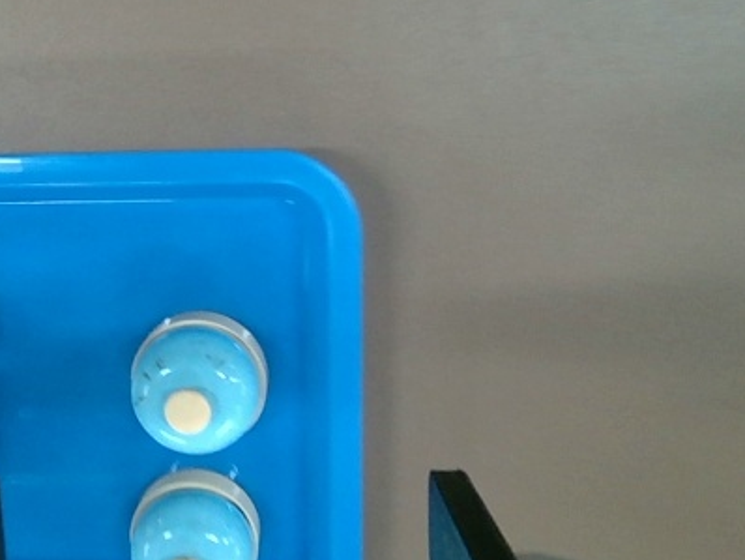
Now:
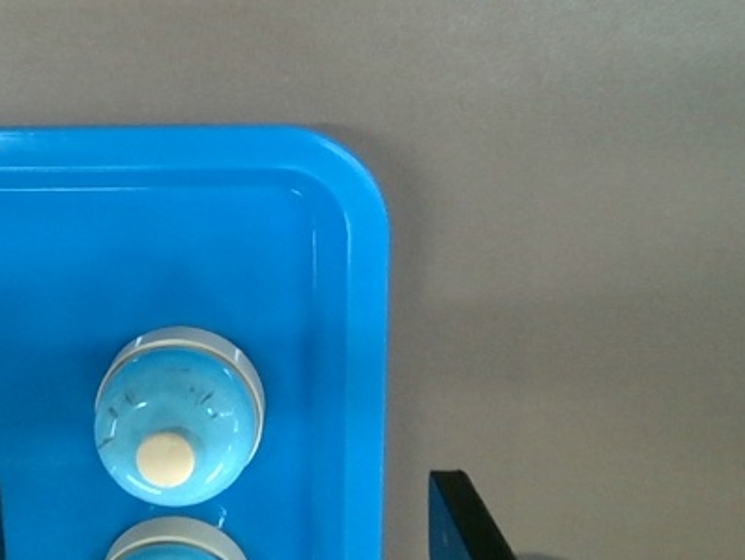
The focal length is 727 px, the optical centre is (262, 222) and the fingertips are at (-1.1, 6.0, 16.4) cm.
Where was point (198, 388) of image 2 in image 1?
[213, 356]
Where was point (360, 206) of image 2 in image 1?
[339, 214]
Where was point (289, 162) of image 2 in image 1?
[282, 178]
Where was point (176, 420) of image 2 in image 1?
[196, 381]
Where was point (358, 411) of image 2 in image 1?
[340, 382]
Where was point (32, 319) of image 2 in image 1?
[81, 305]
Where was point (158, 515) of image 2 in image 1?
[182, 467]
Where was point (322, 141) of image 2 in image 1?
[309, 161]
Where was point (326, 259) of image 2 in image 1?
[314, 256]
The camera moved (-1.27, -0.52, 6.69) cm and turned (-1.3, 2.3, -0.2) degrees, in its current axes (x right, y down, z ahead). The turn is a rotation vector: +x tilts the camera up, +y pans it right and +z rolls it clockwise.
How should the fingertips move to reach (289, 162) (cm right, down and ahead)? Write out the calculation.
Match in image 1: (282, 178)
Lens distortion: small
Corrected for the turn = (282, 178) rotated by (1.3, -2.3, 0.2) degrees = (253, 161)
Shift in x = 253 - 289 = -36 px
Pixels from centre = 253 - 262 = -9 px
Depth = (focal length × move right - pixels from centre × move ahead) / shift = (727 × (-1.27) - (-9) × 6.69) / (-36) = (-923.29 - (-60.21)) / (-36) = -863.08 / (-36) = 24.0 cm
Right of the camera = (x - centre x) × depth / focal length = (289 - 262) × 24.0 / 727 = 0.9 cm
Down from the camera = (y - centre y) × depth / focal length = (162 - 222) × 24.0 / 727 = -2.0 cm
Offset = (right, down, depth) - fingertips = (0.9, -2.0, 24.0) - (-1.1, 6.0, 16.4) = (2.0, -8.0, 7.6) cm
Between the fingers? no
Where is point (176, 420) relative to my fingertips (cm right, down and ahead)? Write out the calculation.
Match in image 1: (196, 381)
Lens distortion: small
Corrected for the turn = (196, 381) rotated by (1.3, -2.3, 0.2) degrees = (166, 364)
Shift in y = 364 - 420 = -56 px
Pixels from centre = 364 - 222 = 142 px
Depth = (focal length × move down - pixels from centre × move ahead) / shift = (727 × (-0.52) - 142 × 6.69) / (-56) = (-378.04 - 949.98) / (-56) = -1328.02 / (-56) = 23.7 cm
Right of the camera = (x - centre x) × depth / focal length = (176 - 262) × 23.7 / 727 = -2.8 cm
Down from the camera = (y - centre y) × depth / focal length = (420 - 222) × 23.7 / 727 = 6.5 cm
Offset = (right, down, depth) - fingertips = (-2.8, 6.5, 23.7) - (-1.1, 6.0, 16.4) = (-1.7, 0.5, 7.3) cm
Between the fingers? no
